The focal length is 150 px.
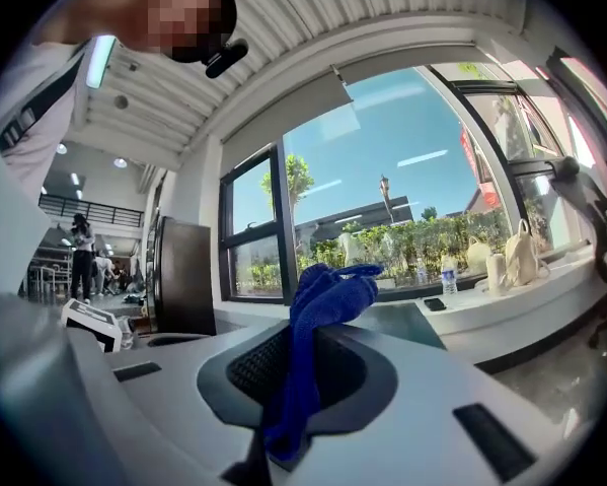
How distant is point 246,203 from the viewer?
1.637m

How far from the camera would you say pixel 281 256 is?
3.960 feet

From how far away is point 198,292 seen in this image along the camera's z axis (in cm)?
91.6

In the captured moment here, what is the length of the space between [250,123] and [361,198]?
5.558 feet

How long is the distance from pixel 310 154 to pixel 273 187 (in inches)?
21.02

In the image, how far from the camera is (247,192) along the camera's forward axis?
1648 mm

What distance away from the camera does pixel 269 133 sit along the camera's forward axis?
1.395 metres

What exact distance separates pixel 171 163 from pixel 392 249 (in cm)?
358.0

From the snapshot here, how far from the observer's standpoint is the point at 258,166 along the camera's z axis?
5.248 ft

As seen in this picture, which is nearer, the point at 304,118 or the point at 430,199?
the point at 430,199

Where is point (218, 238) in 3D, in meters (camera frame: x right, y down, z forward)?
(-1.031, -0.050, 1.709)

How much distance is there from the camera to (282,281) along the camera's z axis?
1.177 m

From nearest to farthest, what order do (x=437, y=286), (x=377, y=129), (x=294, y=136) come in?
(x=437, y=286), (x=377, y=129), (x=294, y=136)

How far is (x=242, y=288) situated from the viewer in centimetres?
160.9

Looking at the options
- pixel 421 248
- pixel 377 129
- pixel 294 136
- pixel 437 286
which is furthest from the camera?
pixel 294 136

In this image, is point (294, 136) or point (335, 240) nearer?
point (335, 240)

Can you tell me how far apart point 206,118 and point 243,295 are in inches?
102.61

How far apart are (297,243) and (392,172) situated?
3.250ft

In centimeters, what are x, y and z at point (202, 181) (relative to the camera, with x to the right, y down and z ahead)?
(-124.3, -76.7, 160.3)

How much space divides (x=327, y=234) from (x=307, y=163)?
0.772 meters

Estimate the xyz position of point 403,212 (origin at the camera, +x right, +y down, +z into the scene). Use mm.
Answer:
(738, -224, 1008)

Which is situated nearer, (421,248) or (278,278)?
(421,248)

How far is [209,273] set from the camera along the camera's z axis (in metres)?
1.016
